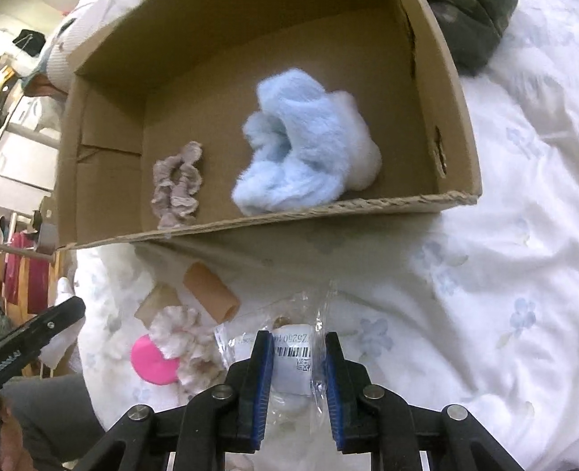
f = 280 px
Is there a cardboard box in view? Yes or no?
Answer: yes
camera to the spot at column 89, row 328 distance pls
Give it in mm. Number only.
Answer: 272
